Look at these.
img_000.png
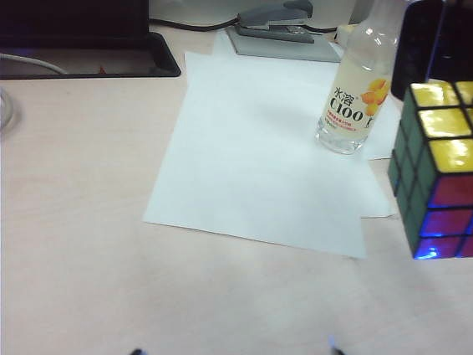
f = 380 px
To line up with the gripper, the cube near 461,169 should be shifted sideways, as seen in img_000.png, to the left.
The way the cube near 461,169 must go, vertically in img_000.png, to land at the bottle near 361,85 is up.
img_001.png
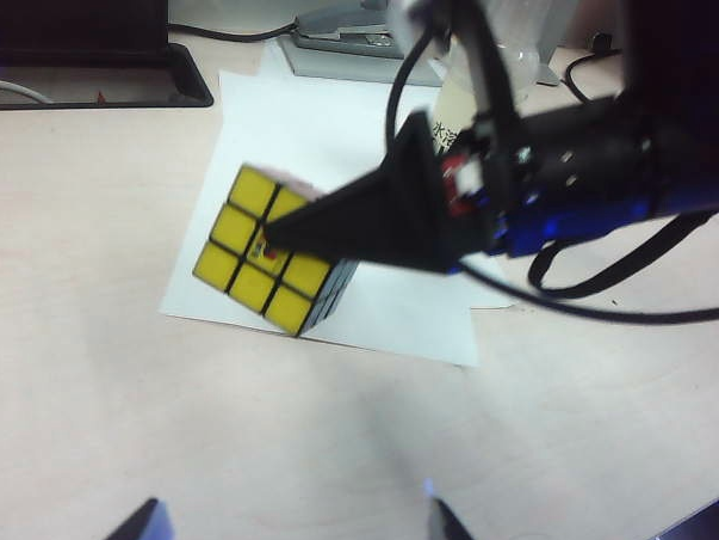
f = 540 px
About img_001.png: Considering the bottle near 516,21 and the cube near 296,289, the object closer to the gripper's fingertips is the cube.
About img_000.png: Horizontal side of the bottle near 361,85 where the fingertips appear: left
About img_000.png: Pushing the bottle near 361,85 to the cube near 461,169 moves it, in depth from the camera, closer
